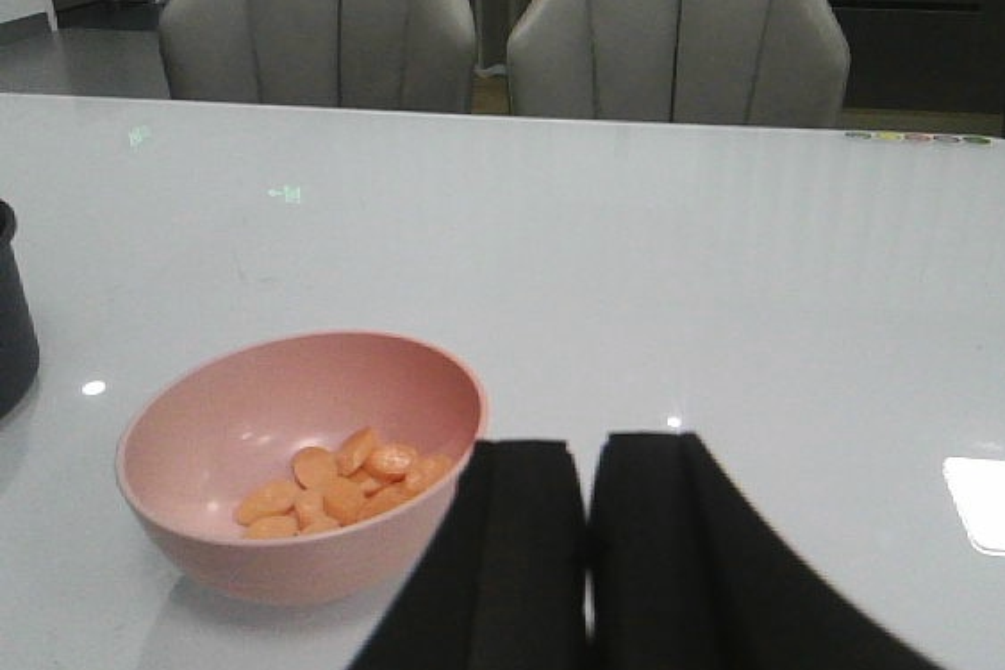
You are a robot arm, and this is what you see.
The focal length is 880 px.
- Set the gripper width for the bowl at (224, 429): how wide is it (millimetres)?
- 125 millimetres
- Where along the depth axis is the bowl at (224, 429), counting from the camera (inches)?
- 14.6 inches
